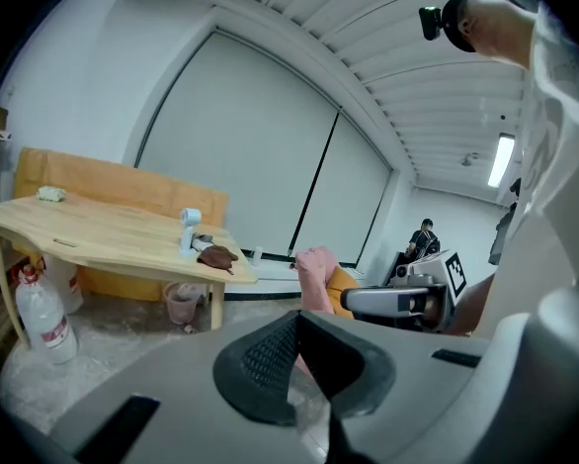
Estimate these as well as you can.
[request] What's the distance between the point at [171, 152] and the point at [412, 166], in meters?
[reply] 4.02
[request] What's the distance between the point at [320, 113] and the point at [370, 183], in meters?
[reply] 1.40
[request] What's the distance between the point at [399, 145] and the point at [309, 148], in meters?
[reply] 1.88
